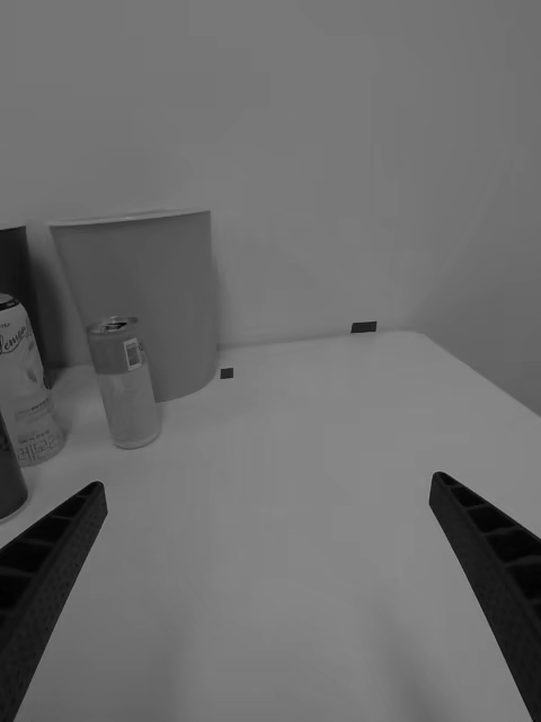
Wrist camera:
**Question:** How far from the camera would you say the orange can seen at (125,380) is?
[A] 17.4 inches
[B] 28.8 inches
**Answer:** A

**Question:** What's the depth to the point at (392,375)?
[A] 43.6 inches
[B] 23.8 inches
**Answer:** B

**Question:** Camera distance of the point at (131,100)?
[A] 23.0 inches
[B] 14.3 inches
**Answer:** A

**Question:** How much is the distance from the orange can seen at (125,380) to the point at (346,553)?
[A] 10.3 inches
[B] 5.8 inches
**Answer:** A

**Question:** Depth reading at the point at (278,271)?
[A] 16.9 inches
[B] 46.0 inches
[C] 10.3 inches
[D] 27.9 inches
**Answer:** D

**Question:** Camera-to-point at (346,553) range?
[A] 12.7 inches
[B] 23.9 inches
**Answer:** A

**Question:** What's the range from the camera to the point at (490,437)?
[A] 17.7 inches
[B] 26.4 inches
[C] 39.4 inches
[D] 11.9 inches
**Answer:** A

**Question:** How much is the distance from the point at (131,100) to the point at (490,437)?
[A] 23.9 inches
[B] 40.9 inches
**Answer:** A

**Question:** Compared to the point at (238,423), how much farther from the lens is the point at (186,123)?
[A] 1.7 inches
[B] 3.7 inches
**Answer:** B

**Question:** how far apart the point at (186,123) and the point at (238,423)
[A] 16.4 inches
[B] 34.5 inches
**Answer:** A

